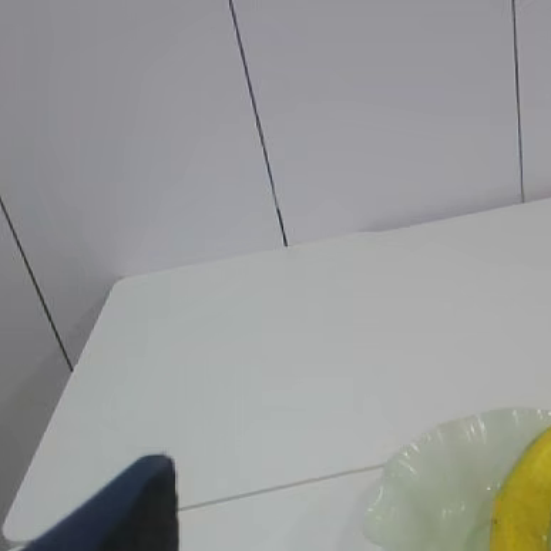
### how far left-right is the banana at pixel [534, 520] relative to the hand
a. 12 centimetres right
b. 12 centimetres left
a

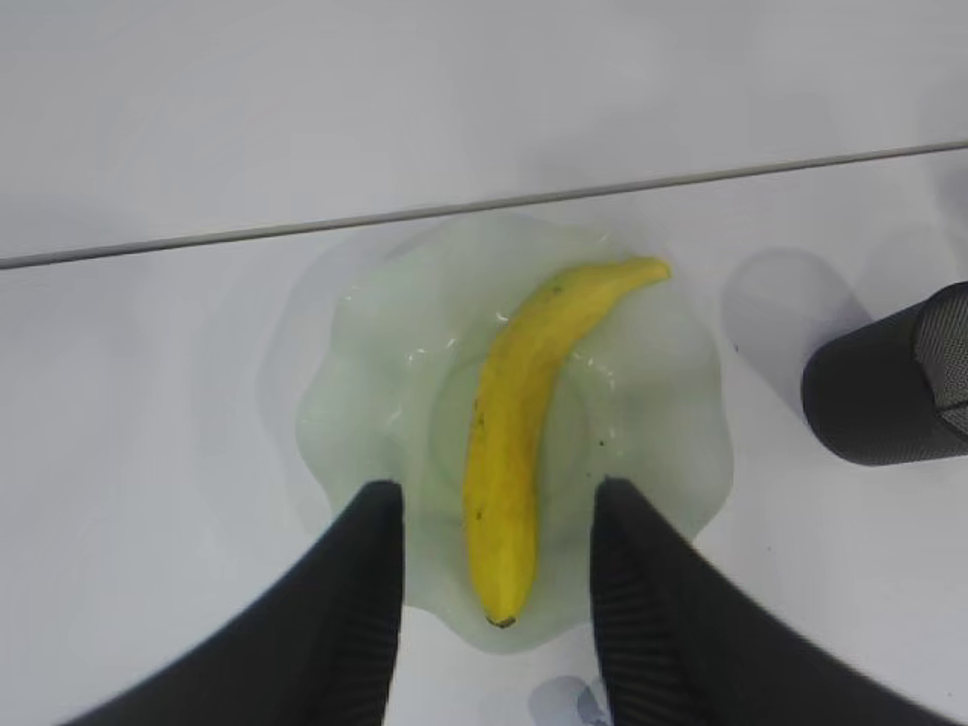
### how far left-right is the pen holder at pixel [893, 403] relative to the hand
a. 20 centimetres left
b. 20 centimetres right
b

